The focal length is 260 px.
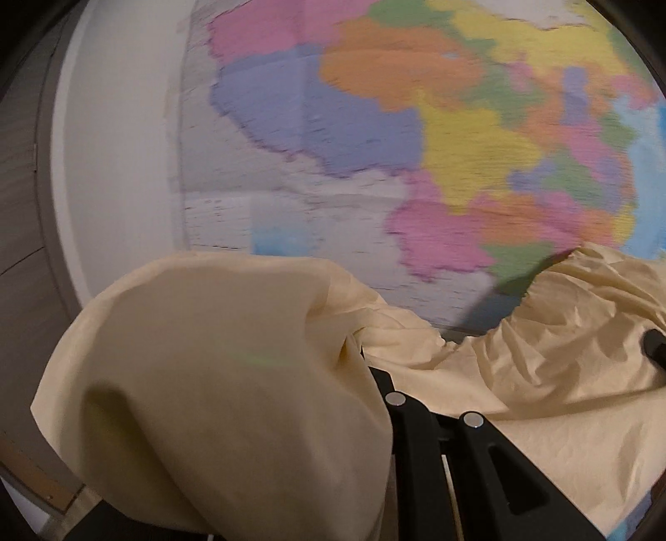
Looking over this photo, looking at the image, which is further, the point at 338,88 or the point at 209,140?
the point at 209,140

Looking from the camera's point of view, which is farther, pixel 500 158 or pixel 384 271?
pixel 384 271

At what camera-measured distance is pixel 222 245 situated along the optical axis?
33.2cm

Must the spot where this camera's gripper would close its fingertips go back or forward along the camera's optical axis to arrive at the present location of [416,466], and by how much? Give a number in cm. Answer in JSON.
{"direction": "back", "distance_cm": 8.2}

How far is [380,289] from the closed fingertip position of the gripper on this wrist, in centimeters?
17.0

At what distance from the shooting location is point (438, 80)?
0.166 meters

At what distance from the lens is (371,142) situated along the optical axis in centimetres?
21.2

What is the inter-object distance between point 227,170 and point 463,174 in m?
0.268

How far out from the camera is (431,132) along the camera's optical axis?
192 millimetres

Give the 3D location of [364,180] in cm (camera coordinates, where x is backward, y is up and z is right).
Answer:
(-23.9, 10.6, 3.1)

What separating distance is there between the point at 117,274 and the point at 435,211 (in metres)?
0.705

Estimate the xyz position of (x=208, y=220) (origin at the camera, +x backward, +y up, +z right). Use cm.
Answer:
(-32.0, 9.3, -17.4)

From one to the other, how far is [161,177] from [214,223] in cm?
14.0

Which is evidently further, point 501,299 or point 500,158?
point 501,299

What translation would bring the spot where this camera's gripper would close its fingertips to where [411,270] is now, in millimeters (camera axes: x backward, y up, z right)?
(-136, 53, 85)

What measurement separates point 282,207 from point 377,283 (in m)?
0.139

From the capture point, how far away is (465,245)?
236 mm

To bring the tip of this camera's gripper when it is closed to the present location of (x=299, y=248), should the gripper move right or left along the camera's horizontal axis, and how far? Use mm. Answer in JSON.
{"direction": "left", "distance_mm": 39}

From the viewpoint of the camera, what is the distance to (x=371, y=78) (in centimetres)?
18.2

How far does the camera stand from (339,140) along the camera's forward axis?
0.730 feet

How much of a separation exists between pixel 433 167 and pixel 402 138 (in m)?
0.039

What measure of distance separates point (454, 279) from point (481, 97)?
0.195 metres

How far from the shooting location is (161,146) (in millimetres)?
287

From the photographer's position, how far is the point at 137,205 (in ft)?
1.176

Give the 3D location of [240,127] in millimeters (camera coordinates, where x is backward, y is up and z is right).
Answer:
(-244, 187, -108)
